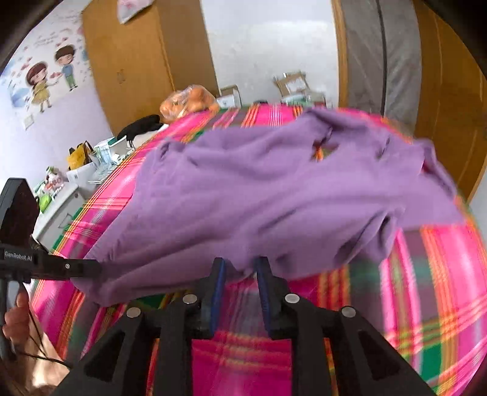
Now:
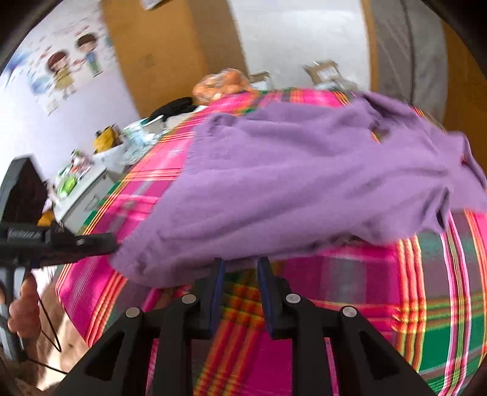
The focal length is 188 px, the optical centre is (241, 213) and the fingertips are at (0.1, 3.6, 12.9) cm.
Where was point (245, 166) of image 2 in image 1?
[181, 194]
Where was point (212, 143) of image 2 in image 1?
[158, 171]
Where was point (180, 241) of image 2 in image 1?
[123, 266]
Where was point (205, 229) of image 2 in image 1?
[141, 256]
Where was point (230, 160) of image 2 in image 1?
[170, 189]
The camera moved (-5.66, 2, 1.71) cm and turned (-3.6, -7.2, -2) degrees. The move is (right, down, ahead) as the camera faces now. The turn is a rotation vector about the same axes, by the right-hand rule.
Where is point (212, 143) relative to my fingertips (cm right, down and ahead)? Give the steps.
Same point in image 1: (158, 171)
Lens distortion: too large to triangulate
Depth ≈ 25.8 cm
Right of the camera ≈ -4.2 cm
Down from the camera ≈ -10.3 cm
Offset = (right, down, depth) − fingertips = (-4.2, -10.3, 25.8) − (0.1, 3.6, 12.9) = (-4.3, -13.9, 12.9) cm
Between the fingers? no
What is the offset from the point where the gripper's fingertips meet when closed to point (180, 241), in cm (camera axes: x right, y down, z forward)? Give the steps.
Same point in image 1: (123, 266)
Lens distortion: too large to triangulate
Depth ≈ 15.9 cm
Right of the camera ≈ -5.4 cm
Down from the camera ≈ 2.4 cm
Offset = (right, down, depth) − fingertips = (-5.4, 2.4, 15.9) − (0.1, 3.6, 12.9) = (-5.5, -1.2, 3.0) cm
Between the fingers? no
